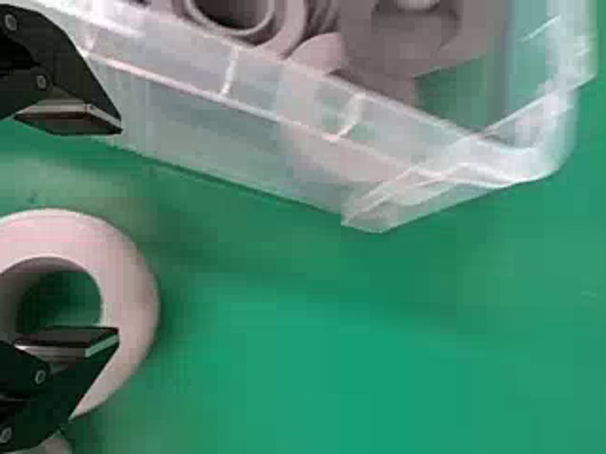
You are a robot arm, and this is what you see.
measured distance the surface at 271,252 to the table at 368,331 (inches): 3.4
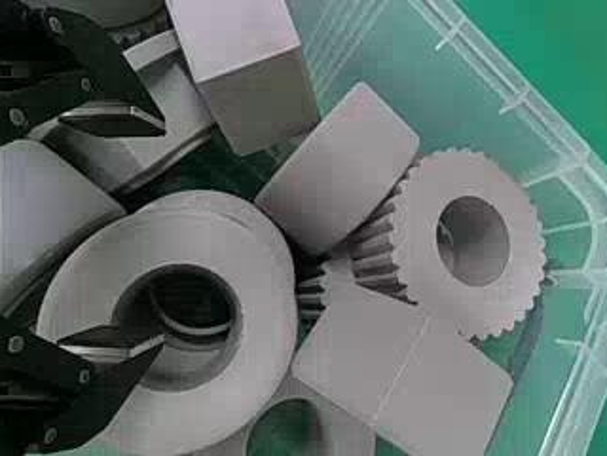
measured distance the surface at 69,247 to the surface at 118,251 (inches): 1.3
